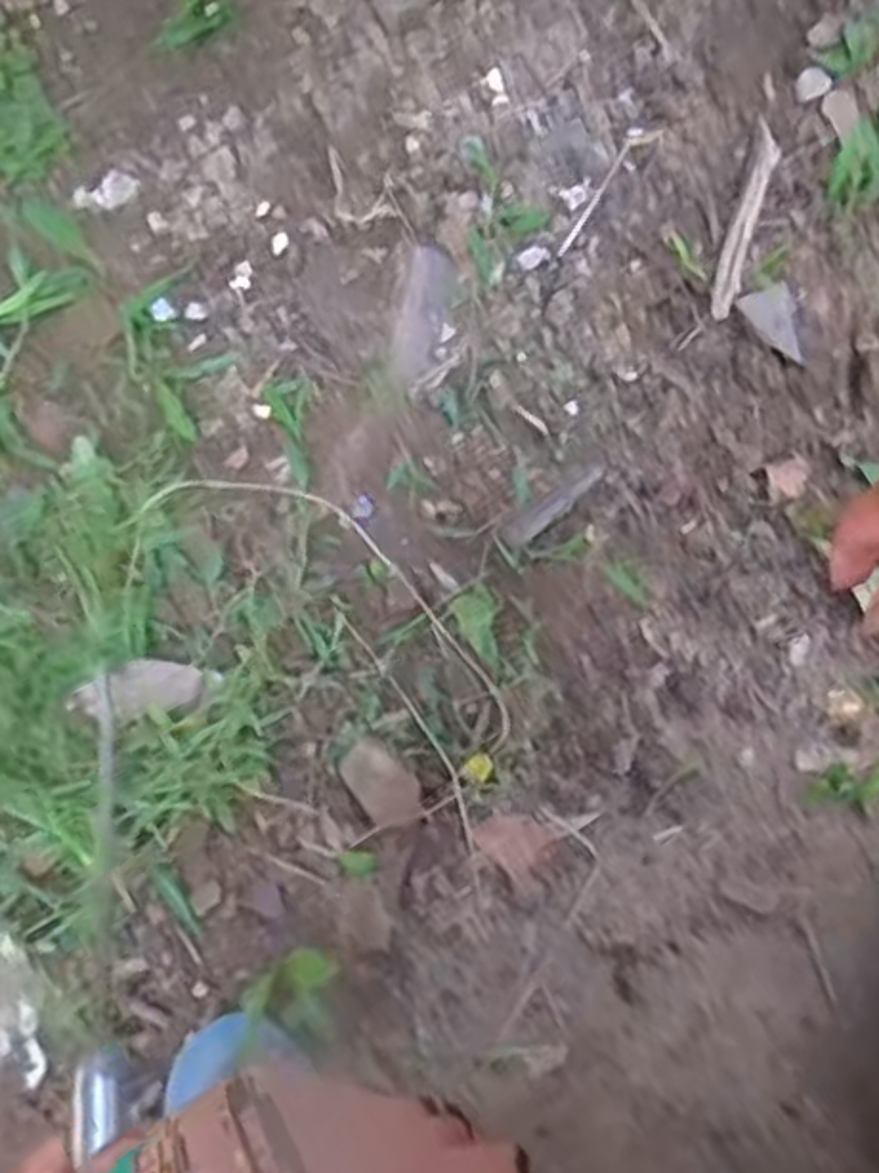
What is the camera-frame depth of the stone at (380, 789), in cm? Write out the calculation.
Opposite edges: (354, 743), (412, 823)
Actual span across the view ≈ 5.8 cm
Span in the image = √((412 - 354)² + (823 - 743)²) = 99 px
Focal length ≈ 1110 px
Distance = focal length × actual span / span in the image = 1110 × 5.8 / 99 = 65.0 cm
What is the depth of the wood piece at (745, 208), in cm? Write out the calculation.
Opposite edges: (771, 131), (715, 320)
Actual span across the view ≈ 12.6 cm
Span in the image = √((771 - 715)² + (320 - 131)²) = 197 px
Distance = focal length × actual span / span in the image = 1110 × 12.6 / 197 = 71.0 cm
